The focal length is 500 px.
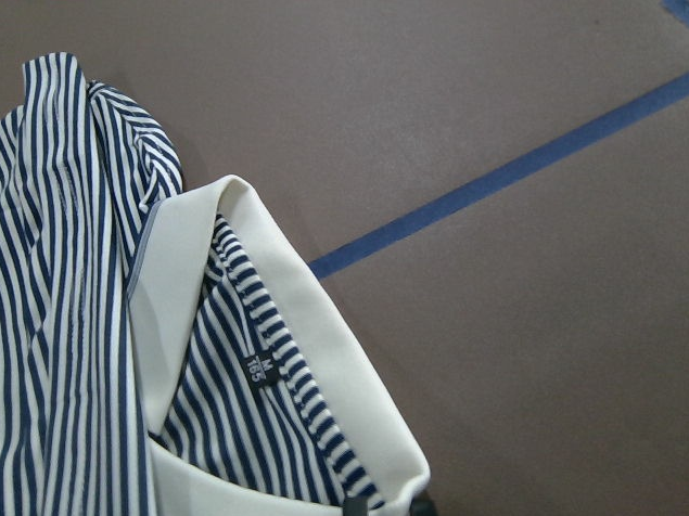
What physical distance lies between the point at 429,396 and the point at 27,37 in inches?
14.28

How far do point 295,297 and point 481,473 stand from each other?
0.308 feet

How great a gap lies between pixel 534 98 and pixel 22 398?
0.267 metres

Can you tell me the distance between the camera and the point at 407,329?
0.659 feet

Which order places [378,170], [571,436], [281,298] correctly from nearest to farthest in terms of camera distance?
[571,436] → [281,298] → [378,170]

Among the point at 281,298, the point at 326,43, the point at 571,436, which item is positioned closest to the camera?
the point at 571,436

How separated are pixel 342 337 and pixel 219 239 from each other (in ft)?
0.233

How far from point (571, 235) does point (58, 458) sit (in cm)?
22.5

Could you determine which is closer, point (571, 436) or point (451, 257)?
point (571, 436)

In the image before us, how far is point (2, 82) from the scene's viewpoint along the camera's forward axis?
0.333 m

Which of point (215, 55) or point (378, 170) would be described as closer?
point (378, 170)

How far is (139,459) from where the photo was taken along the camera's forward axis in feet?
0.625

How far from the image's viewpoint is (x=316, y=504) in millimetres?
171

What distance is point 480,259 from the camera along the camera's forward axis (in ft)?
0.675

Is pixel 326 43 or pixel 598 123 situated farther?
pixel 326 43

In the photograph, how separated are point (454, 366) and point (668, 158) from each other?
12.4 centimetres

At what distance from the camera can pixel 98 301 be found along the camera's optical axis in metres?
0.222

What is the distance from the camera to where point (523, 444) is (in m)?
0.175

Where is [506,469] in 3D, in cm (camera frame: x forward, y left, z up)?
(17.3, -5.6, -7.3)

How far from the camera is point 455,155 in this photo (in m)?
0.229

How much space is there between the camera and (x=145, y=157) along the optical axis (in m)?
0.249

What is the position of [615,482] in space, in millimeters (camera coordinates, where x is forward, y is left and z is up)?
(164, -89, -74)

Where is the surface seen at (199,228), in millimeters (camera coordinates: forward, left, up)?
(221, 64, 13)
